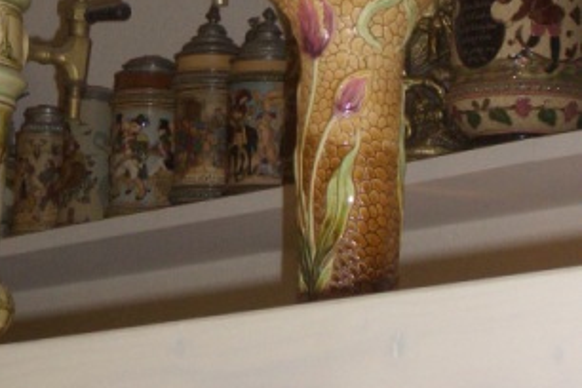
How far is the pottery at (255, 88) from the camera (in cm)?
358.6
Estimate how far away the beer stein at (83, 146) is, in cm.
390.7
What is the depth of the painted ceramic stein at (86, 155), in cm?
390.7
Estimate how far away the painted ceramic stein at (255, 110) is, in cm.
358.6
